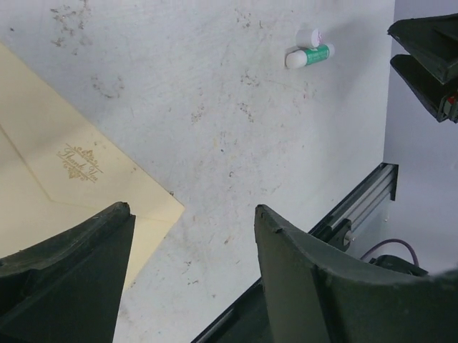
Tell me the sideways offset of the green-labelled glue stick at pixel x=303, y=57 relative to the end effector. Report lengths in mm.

Right 115 millimeters

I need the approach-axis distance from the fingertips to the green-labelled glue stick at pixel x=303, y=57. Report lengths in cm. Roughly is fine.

24 centimeters

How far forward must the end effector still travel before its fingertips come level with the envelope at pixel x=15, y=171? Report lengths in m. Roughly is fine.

0.05 meters

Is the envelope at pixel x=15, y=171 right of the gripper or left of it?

Left

